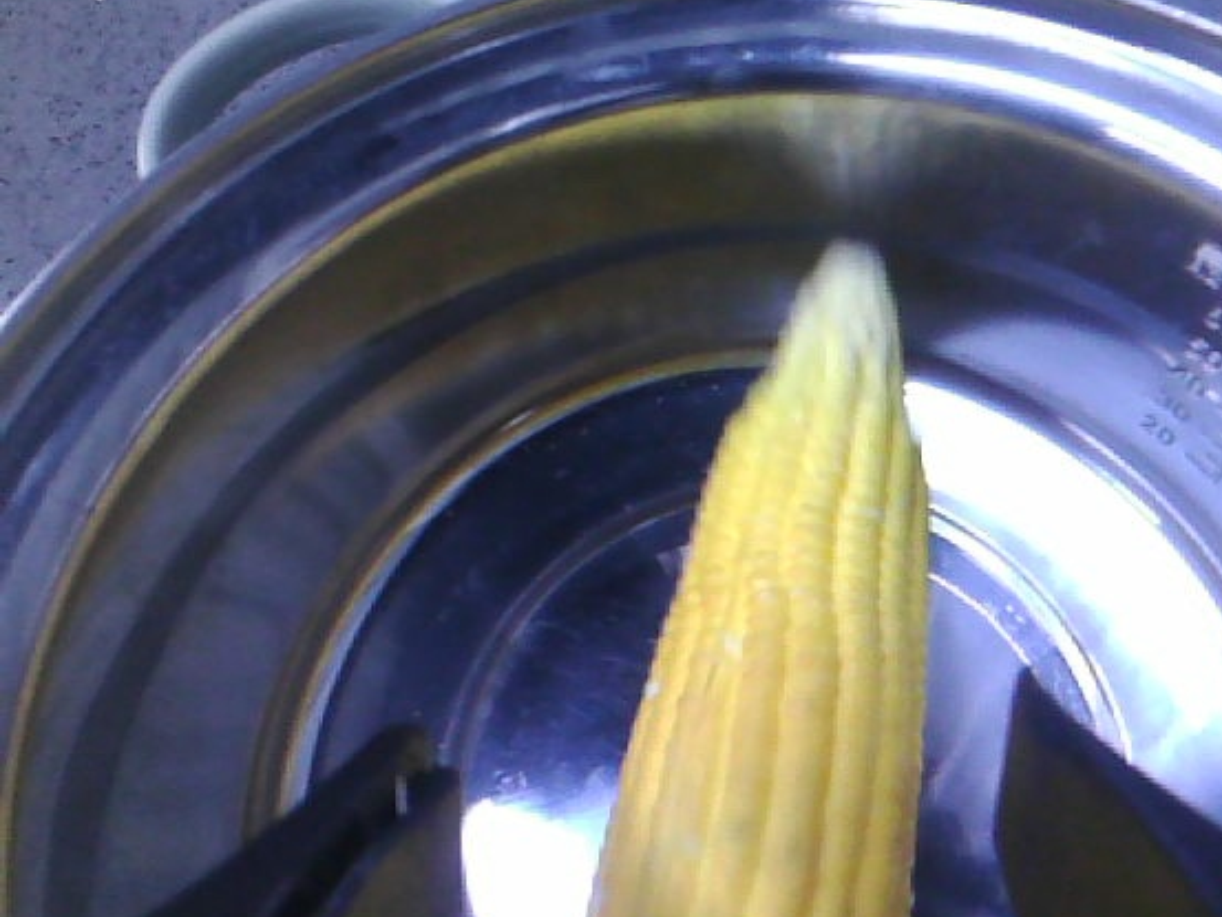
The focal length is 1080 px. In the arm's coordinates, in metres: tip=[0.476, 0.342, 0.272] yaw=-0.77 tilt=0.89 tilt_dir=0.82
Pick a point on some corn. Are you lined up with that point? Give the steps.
Corn: pixel (748, 904)
Where the gripper would land if it went straight down: (731, 829)
Gap right in the image ≈ 0.001 m
Gap up in the image ≈ -0.009 m
Image right, in the arm's axes = (cos(yaw), sin(yaw)) = (cos(-0.77), sin(-0.77)) = (0.718, -0.696)
Image up, in the arm's axes = (-sin(yaw), cos(yaw)) = (0.696, 0.718)
Move = gap right × image right + gap up × image up = 0.001 × (0.718, -0.696) + (-0.009) × (0.696, 0.718) = (-0.006, -0.007) m
Target = tip + move = (0.476, 0.342) + (-0.006, -0.007) = (0.470, 0.335) m
Length of the move = √((-0.006)² + (-0.007)²) = 0.009 m
Lined up (within 0.02 m)? 0.009 < 0.02, so yes
